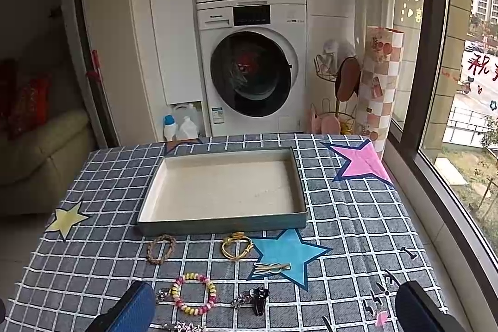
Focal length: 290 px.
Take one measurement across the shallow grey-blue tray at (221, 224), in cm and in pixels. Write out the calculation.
Real size ~ 31.6 cm
Edge pixels: (144, 197), (302, 186)
Apparent size = sqrt((302 - 144)**2 + (197 - 186)**2) = 158 px
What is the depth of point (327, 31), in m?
1.473
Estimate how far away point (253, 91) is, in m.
1.573
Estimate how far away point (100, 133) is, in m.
1.333
